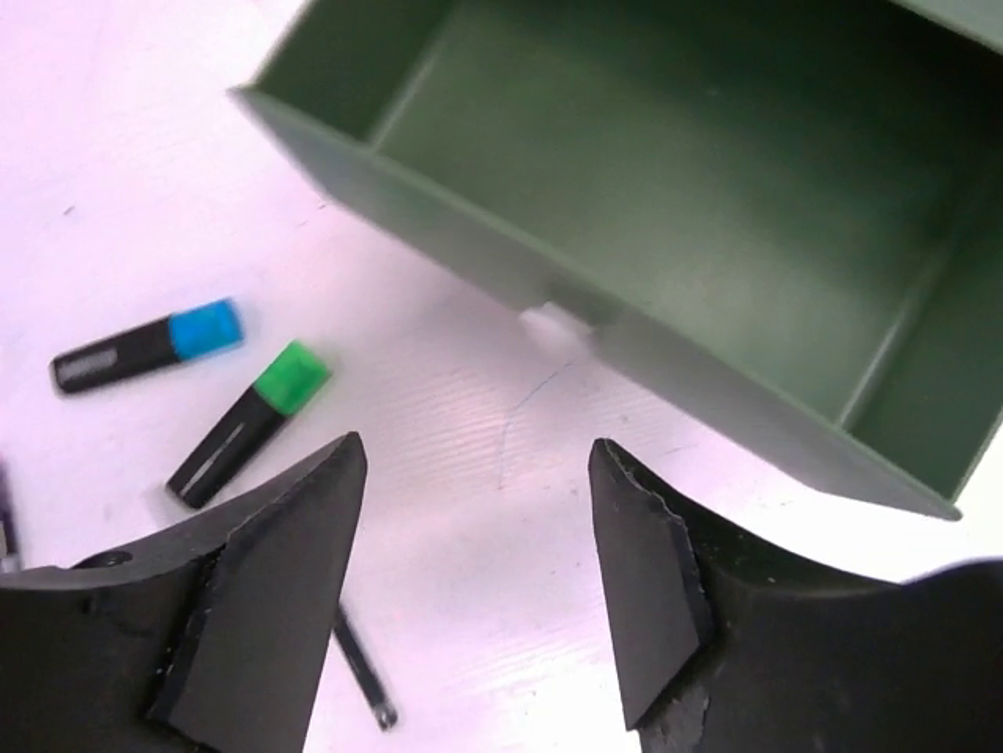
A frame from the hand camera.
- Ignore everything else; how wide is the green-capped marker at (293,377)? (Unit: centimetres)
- 2.6 cm.
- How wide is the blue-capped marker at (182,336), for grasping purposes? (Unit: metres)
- 0.024 m.
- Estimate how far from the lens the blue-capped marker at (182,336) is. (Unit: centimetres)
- 33.1 cm.
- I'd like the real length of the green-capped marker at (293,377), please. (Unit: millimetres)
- 104 mm.
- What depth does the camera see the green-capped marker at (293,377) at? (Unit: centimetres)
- 32.6 cm.
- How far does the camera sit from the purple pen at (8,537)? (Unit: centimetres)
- 33.3 cm.
